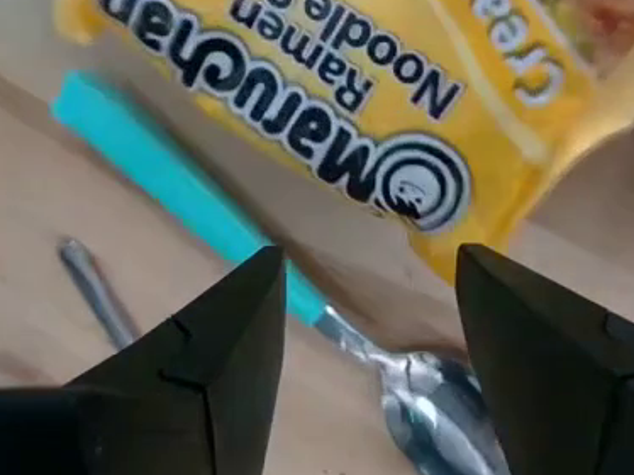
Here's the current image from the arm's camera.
**Say how far the tool tip is from the yellow ramen noodle soup packet at pixel (333, 68).
[A] 1.8 inches
[B] 1.0 inches**
[A] 1.8 inches

